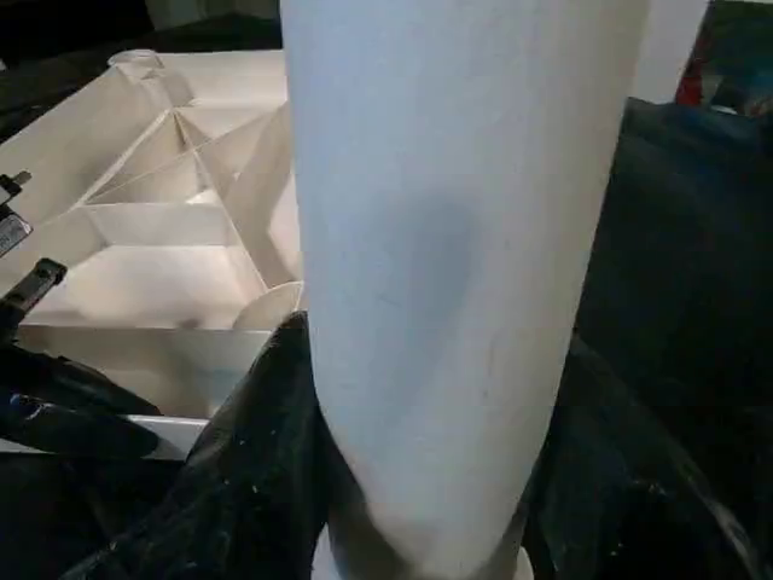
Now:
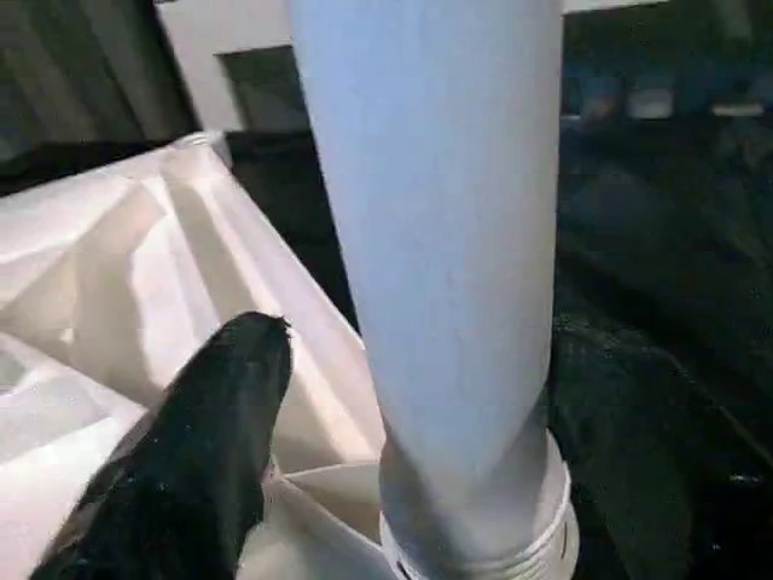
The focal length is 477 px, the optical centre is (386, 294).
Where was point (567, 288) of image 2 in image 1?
[624, 246]
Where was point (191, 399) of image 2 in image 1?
on the gripper
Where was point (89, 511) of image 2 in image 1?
on the gripper
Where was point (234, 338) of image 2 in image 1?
on the gripper
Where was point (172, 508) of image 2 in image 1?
on the gripper
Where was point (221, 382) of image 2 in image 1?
on the gripper
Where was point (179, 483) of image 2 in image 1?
on the gripper
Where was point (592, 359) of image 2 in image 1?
on the gripper
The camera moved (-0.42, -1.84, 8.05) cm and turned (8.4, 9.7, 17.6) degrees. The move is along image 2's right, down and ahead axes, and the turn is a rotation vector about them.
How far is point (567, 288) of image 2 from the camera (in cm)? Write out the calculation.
Match in image 1: (624, 246)
Lens distortion: small
Without the rotation = (624, 246) rotated by (-8.4, -9.7, -17.6) degrees = (516, 263)
Disparity in x = 516 − 567 = -51 px
Pixels from centre = 516 − 386 = 130 px
Depth = (focal length × move right − pixels from centre × move ahead) ÷ disparity = (477 × (-0.42) − 130 × 8.05) ÷ (-51) = (-200.34 − 1046.5) ÷ (-51) = -1246.84 ÷ (-51) = 24.4 cm
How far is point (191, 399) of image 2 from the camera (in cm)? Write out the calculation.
Match in image 1: it moves with the camera, so can't triangulate
Depth ≈ 7.0 cm
